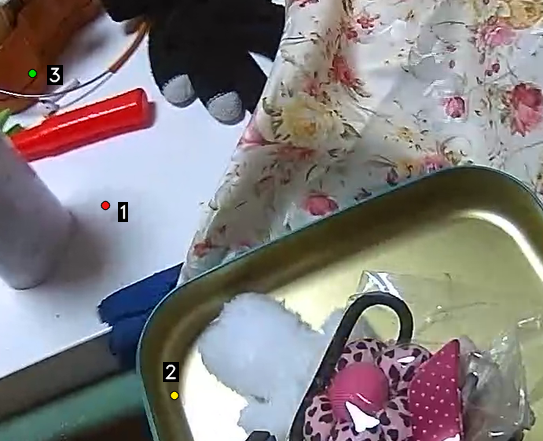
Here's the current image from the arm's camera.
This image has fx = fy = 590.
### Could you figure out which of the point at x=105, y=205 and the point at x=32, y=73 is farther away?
point at x=32, y=73

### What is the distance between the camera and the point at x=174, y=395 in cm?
27.0

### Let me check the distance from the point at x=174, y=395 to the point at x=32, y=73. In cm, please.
29.5

